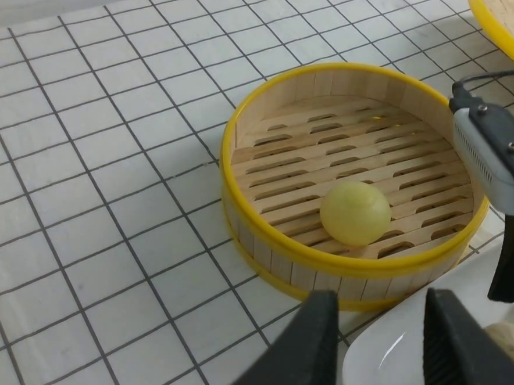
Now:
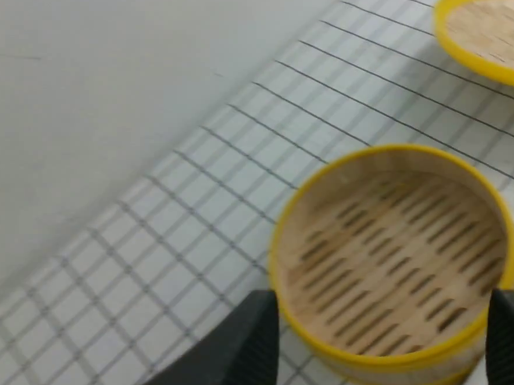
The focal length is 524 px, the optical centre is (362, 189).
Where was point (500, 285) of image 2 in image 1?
[466, 229]
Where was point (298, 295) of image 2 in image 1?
[240, 176]
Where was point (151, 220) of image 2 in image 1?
[88, 49]
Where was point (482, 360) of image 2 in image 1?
[414, 301]
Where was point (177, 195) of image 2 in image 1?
[131, 36]
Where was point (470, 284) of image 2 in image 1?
[424, 225]
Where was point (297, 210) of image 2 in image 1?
[272, 91]
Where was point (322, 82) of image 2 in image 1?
[331, 1]
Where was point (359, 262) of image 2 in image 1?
[318, 168]
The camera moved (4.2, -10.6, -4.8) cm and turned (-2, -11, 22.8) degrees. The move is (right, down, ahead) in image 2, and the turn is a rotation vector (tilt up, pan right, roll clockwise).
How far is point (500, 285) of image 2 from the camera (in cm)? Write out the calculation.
Same point in image 1: (466, 229)
Lens distortion: small
Corrected for the turn = (466, 229) rotated by (2, 11, -22.8) degrees = (578, 146)
Disparity in y = 146 - 285 = -139 px
Pixels from centre = 146 - 189 = -43 px
Depth = (focal length * move down - pixels from centre * move ahead) / disparity = (524 * (-10.6) - (-43) * (-4.8)) / (-139) = (-5554.4 - 206.4) / (-139) = -5760.8 / (-139) = 41.4 cm
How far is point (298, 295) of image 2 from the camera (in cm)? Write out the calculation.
Same point in image 1: (240, 176)
Lens distortion: small
Corrected for the turn = (240, 176) rotated by (2, 11, -22.8) degrees = (341, 186)
Disparity in y = 186 - 295 = -109 px
Pixels from centre = 186 - 189 = -3 px
Depth = (focal length * move down - pixels from centre * move ahead) / disparity = (524 * (-10.6) - (-3) * (-4.8)) / (-109) = (-5554.4 - 14.4) / (-109) = -5568.8 / (-109) = 51.1 cm
